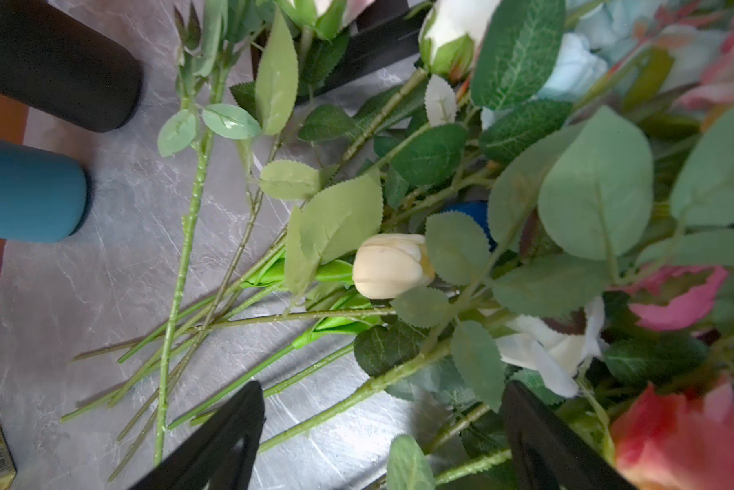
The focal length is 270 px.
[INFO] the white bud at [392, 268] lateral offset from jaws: Right: 0.4 cm
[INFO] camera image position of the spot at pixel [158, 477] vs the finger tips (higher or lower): Lower
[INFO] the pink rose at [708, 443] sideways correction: Right: 10.5 cm
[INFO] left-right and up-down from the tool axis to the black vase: Left: 30.4 cm / up: 10.4 cm
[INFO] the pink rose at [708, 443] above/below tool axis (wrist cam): Down: 0.7 cm
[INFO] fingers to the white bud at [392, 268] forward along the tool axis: 5.7 cm
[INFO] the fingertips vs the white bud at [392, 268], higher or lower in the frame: Lower
